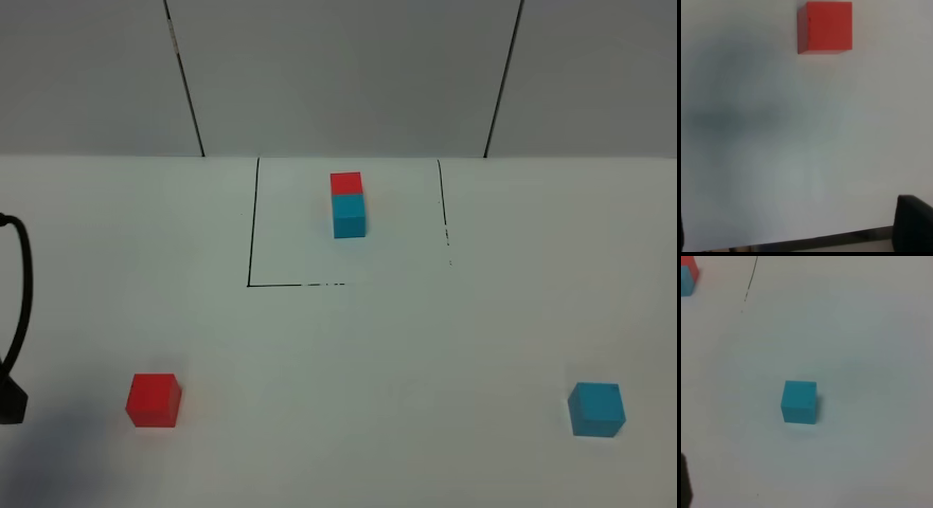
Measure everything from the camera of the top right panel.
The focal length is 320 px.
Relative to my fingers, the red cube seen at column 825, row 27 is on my right.
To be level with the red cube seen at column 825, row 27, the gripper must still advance 7.6 inches.
